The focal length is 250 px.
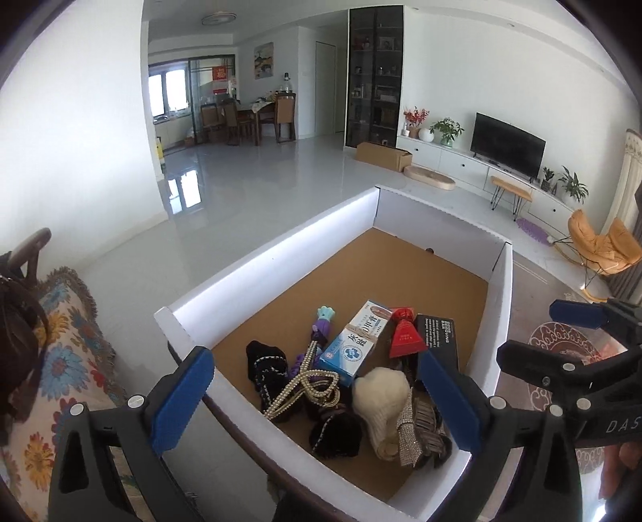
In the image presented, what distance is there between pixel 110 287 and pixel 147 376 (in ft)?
2.51

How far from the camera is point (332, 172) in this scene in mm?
2454

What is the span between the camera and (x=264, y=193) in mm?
2035

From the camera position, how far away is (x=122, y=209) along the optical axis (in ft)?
4.34

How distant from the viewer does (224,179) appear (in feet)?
7.73

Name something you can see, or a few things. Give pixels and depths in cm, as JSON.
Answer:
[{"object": "blue-and-white carton", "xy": [356, 341], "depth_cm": 28.6}, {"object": "pearl-studded clip", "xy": [309, 385], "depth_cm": 24.5}, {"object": "red packet", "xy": [405, 333], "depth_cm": 29.4}]

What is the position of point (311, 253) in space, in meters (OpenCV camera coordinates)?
(-0.005, -0.041, 0.405)

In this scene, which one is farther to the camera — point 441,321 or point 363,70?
point 363,70

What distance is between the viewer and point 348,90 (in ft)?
8.95

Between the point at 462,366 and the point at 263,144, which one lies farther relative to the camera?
the point at 263,144

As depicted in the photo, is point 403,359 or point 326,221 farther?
point 326,221

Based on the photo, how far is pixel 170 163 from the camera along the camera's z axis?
3072mm

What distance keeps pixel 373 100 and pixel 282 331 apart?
3426mm

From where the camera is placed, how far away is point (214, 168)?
2.72 meters

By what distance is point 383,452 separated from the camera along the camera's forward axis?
0.20 m

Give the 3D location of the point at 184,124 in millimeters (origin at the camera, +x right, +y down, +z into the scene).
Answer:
(-2539, -3008, 3633)

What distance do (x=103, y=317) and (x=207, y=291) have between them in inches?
49.53

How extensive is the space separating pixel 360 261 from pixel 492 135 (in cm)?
286.8
